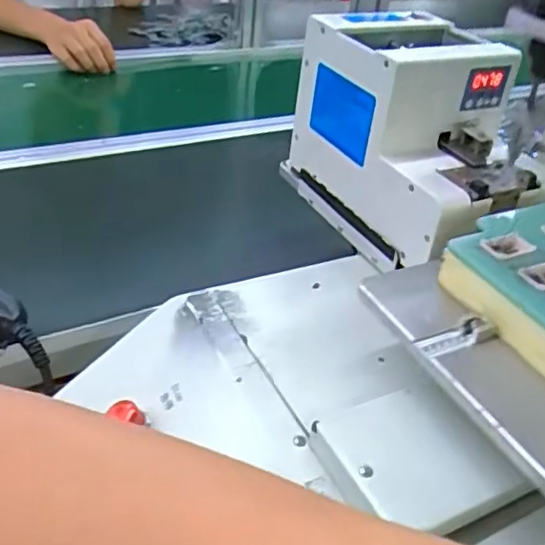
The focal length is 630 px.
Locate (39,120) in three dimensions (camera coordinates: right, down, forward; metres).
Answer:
(-0.397, -0.259, 1.065)

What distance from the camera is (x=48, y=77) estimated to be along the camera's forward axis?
1.016 meters

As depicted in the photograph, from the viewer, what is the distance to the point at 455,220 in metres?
0.440

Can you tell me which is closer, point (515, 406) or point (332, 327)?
point (515, 406)

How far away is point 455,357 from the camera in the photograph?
353mm

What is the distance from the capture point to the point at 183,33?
1229 mm

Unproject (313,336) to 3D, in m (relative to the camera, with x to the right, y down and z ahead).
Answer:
(0.028, 0.044, 0.437)

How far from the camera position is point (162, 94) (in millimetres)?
1125

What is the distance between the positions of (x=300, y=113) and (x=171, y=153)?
280 mm

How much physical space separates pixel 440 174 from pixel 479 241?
3.46 inches

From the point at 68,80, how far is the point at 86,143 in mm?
295

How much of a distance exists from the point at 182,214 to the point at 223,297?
0.346 meters

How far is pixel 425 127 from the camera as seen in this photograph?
486mm

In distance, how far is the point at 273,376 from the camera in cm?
40.2

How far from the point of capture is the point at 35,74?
1.001 metres

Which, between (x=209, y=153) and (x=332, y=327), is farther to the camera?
(x=209, y=153)

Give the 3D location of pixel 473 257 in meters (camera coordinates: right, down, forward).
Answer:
(0.120, -0.009, 0.375)

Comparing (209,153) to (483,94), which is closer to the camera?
(483,94)

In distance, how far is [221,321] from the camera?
438 mm

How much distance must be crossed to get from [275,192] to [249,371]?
39.6 centimetres

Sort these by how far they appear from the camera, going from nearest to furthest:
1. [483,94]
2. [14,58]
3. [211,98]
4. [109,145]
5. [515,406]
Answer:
1. [515,406]
2. [483,94]
3. [109,145]
4. [14,58]
5. [211,98]

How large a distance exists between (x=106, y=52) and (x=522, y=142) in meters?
0.799

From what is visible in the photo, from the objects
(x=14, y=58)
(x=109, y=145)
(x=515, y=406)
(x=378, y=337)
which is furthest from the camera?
(x=14, y=58)
